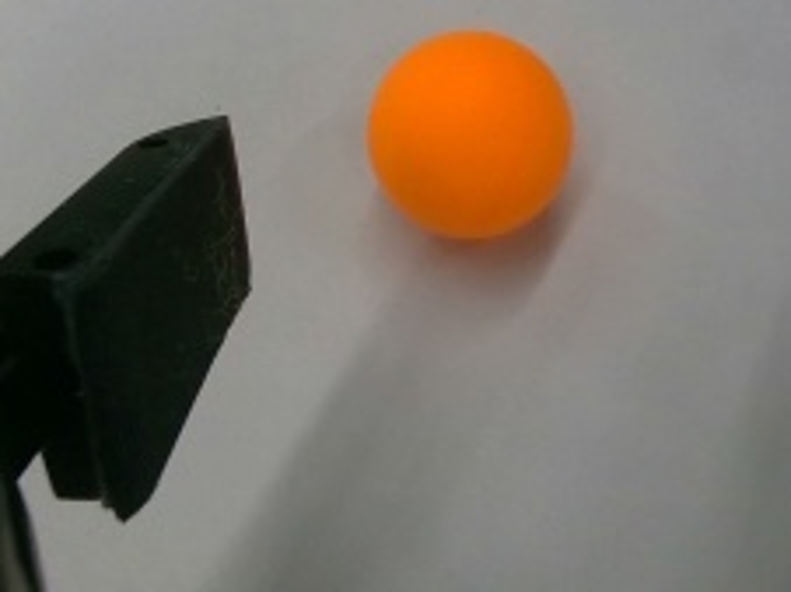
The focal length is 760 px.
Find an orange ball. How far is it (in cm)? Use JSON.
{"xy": [470, 113], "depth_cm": 13.1}
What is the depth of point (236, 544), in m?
0.13
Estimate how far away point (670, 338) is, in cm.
15.7
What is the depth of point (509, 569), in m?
0.14
